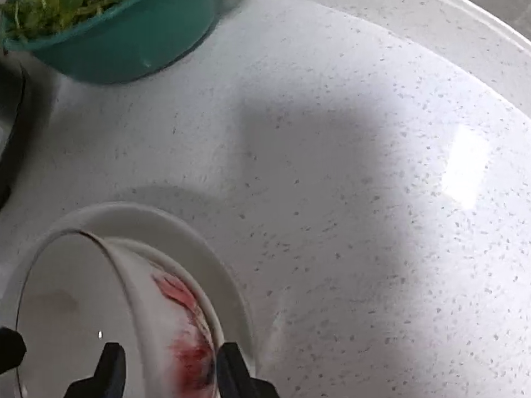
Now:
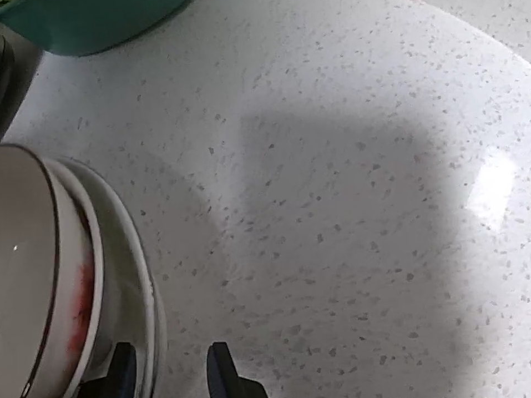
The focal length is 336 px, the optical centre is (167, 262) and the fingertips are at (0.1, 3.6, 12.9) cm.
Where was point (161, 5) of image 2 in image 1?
[182, 42]
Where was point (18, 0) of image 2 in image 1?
[52, 37]
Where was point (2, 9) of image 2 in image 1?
[36, 44]
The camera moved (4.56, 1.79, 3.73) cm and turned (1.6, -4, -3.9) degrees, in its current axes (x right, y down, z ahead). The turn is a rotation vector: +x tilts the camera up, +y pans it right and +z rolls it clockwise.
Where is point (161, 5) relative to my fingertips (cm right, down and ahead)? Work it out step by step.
In image 1: (182, 42)
Lens distortion: too large to triangulate
Depth by eye ≈ 19.0 cm
Right of the camera ≈ -0.4 cm
Down from the camera ≈ -18.5 cm
From the fingertips = (right, down, depth) − fingertips = (-0.4, -18.5, 19.0) − (0.1, 3.6, 12.9) = (-0.5, -22.1, 6.1) cm
Would the fingertips close on that exact spot? no
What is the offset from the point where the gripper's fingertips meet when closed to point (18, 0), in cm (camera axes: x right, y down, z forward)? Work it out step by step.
In image 1: (52, 37)
Lens distortion: too large to triangulate
Depth by eye ≈ 14.8 cm
Right of the camera ≈ -9.4 cm
Down from the camera ≈ -16.5 cm
From the fingertips = (right, down, depth) − fingertips = (-9.4, -16.5, 14.8) − (0.1, 3.6, 12.9) = (-9.5, -20.1, 1.9) cm
Would the fingertips close on that exact spot? no
